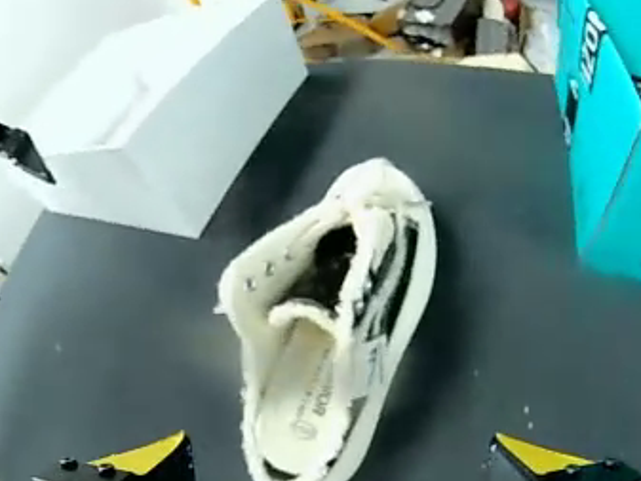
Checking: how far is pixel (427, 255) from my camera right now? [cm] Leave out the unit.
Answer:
29.5
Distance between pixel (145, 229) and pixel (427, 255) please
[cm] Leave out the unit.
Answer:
32.8
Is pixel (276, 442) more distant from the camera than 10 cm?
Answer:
Yes
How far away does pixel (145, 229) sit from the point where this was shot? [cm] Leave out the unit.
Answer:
44.9
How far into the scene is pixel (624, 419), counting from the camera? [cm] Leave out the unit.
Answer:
20.3
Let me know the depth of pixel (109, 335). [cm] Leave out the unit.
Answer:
37.7
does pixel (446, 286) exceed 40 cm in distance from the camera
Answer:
No
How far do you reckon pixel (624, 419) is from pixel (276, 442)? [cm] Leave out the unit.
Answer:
24.8
